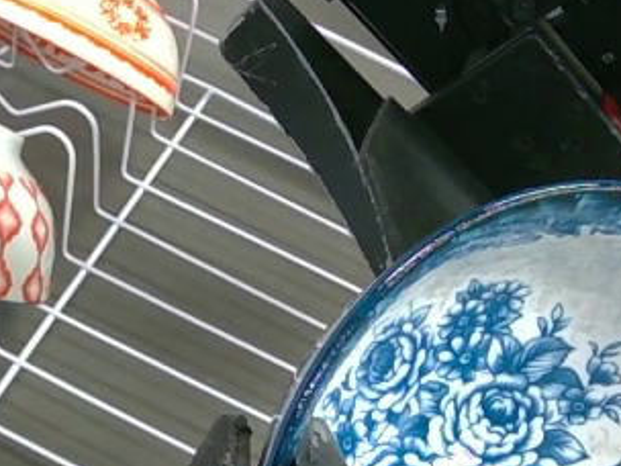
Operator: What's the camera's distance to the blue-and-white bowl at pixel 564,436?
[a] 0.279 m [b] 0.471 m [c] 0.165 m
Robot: c
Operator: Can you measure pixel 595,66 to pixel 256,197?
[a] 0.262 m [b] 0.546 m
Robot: a
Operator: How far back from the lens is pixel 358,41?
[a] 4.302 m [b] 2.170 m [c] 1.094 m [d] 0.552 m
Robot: d
